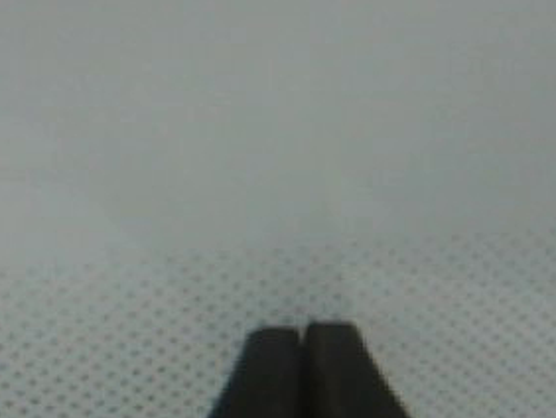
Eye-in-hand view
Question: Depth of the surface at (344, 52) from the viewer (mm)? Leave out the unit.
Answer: 112

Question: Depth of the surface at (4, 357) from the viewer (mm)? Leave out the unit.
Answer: 123

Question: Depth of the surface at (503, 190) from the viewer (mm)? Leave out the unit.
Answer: 120

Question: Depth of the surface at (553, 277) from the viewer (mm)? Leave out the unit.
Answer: 125

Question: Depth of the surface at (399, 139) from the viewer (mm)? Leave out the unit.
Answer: 117

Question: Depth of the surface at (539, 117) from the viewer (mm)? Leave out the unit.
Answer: 117

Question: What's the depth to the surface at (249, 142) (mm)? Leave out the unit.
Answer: 115

